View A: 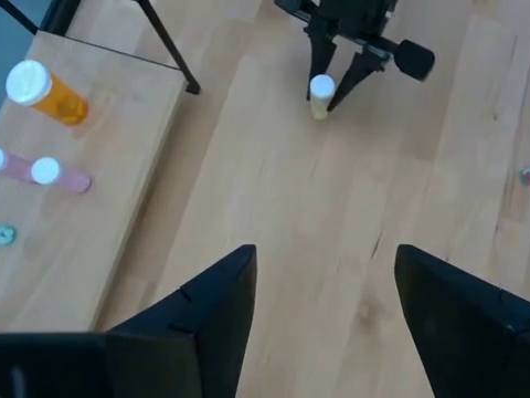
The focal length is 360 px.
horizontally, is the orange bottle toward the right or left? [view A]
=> Left
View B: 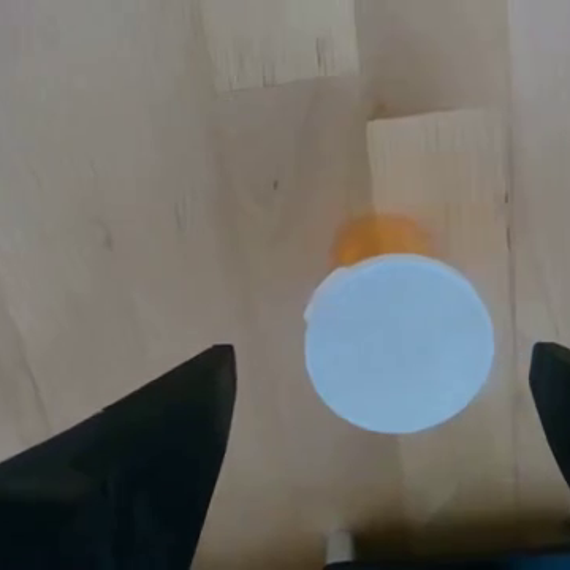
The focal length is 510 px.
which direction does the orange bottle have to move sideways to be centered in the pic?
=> Left
